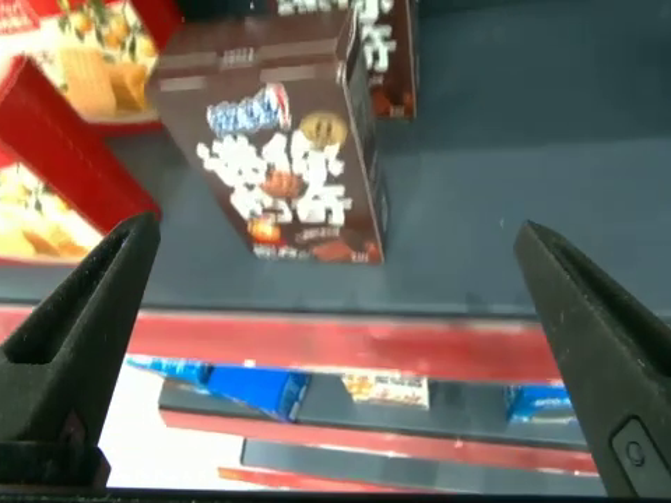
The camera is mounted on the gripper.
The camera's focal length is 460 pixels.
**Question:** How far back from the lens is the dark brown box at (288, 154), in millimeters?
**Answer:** 214mm

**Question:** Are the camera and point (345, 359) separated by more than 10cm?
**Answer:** Yep

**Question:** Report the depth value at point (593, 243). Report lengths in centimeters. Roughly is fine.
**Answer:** 28cm

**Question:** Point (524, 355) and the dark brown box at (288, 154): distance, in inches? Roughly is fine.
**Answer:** 7in

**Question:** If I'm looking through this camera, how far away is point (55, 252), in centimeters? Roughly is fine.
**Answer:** 32cm

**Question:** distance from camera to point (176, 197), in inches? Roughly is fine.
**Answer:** 14in

